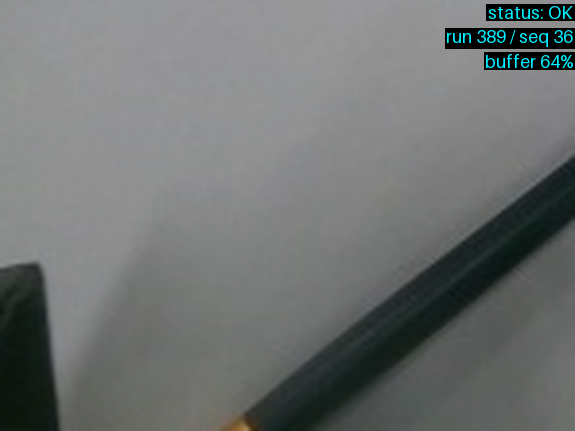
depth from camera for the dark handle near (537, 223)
around 4.7 inches
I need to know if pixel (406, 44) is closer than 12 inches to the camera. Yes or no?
yes
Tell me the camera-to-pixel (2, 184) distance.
around 4.8 inches
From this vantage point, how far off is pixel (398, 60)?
around 4.8 inches
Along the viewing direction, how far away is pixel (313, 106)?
around 4.8 inches
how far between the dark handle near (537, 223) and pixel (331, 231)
around 1.2 inches
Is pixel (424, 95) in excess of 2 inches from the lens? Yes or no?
yes
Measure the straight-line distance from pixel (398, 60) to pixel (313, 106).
around 0.6 inches
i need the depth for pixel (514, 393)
around 4.7 inches
